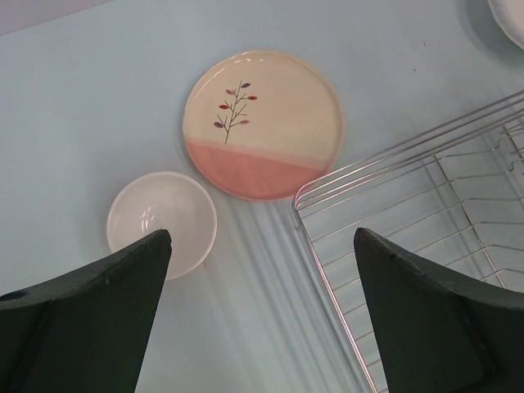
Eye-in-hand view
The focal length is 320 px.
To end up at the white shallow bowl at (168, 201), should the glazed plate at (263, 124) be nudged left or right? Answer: Left
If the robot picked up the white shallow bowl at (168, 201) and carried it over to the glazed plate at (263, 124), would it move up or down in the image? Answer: Up
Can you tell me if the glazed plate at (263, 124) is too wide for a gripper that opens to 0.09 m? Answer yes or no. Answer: Yes
